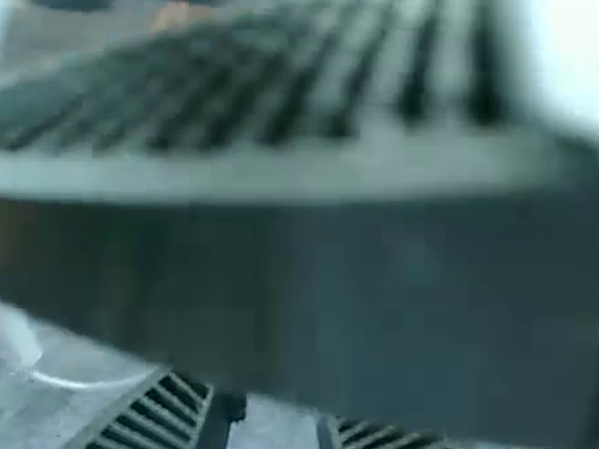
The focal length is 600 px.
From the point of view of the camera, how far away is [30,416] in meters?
0.237

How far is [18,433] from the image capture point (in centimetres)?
23.3

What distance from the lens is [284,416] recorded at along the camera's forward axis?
0.767 ft

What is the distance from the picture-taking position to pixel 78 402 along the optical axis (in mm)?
241

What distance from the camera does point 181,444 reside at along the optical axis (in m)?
0.096

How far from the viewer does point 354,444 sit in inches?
3.79
